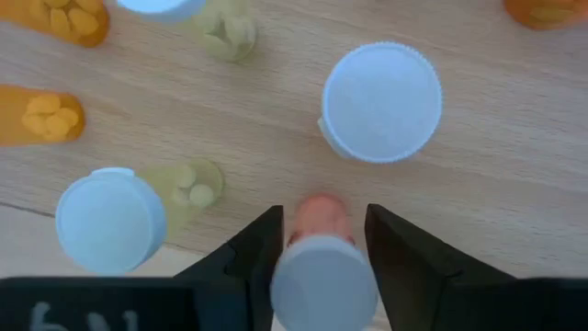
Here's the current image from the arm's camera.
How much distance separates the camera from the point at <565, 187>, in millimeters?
128 millimeters

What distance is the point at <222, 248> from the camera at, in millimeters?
70 millimeters

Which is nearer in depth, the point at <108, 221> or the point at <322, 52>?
The point at <108, 221>

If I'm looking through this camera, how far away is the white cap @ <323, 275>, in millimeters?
73 millimeters

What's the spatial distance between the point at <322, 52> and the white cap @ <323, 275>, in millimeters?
97 millimeters

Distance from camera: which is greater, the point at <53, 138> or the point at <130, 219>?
The point at <53, 138>

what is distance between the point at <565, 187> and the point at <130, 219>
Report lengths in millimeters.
168 millimeters

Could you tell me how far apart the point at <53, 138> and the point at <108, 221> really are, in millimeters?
89 millimeters

